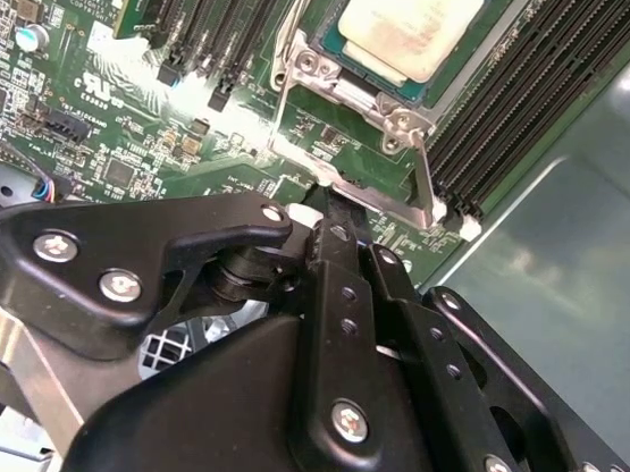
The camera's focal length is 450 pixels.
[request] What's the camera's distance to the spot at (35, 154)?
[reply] It's roughly 0.197 meters from the lens.
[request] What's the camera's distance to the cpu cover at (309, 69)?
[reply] It's roughly 0.175 meters from the lens.
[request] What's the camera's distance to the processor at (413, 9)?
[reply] It's roughly 0.162 meters from the lens.
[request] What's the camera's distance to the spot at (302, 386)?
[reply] It's roughly 0.068 meters from the lens.
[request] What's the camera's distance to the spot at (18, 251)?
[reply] It's roughly 0.064 meters from the lens.
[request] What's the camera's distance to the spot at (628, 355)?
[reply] It's roughly 0.140 meters from the lens.
